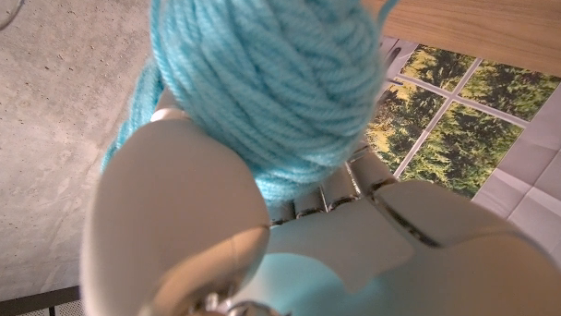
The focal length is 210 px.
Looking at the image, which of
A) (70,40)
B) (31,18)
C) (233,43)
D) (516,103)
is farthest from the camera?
(70,40)

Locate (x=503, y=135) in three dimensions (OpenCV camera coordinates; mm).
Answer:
(398, -37, 385)

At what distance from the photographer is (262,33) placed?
0.066 m

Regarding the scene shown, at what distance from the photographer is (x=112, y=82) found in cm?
75.9

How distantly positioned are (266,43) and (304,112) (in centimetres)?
2.4

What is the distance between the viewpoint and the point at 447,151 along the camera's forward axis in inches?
16.17

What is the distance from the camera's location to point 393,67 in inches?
19.51

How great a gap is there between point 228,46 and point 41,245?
52.76 inches

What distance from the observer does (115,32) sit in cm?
70.2

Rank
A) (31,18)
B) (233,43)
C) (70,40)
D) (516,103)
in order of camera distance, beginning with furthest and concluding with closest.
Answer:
(70,40), (31,18), (516,103), (233,43)

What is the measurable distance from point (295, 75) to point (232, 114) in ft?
0.081

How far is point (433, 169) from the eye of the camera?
413mm

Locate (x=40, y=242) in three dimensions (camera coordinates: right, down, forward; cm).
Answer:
(-103.5, 33.4, 83.6)

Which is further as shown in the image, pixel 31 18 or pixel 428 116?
pixel 31 18

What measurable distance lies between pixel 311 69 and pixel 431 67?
1.712 feet

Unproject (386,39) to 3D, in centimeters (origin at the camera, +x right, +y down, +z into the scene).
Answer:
(26.0, -26.9, 52.3)

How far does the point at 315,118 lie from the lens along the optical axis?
2.97 inches

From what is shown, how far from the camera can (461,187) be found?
0.388 meters

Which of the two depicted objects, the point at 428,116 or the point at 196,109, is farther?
the point at 428,116

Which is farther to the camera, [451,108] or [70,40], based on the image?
[70,40]

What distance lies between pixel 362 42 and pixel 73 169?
113.5 centimetres

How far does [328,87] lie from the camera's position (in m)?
0.075

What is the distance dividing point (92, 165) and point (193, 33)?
109.4cm
